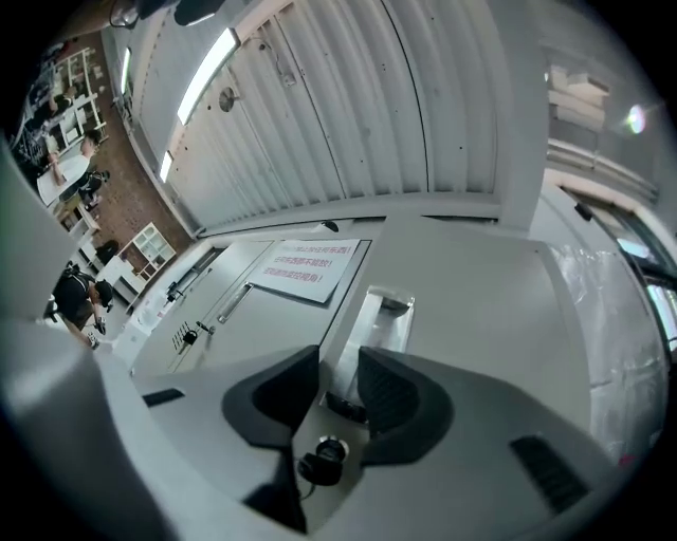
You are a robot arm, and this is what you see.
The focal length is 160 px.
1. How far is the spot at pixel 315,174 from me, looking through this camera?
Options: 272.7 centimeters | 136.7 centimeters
136.7 centimeters
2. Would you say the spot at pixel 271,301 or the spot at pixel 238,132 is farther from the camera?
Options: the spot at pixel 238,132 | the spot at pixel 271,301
the spot at pixel 238,132
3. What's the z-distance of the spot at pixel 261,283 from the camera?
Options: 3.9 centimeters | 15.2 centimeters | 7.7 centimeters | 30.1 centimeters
30.1 centimeters
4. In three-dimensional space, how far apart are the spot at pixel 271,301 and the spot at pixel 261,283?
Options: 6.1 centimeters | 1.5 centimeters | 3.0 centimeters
6.1 centimeters
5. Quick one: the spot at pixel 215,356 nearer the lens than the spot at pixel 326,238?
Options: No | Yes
Yes
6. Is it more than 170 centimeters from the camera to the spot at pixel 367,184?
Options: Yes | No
No
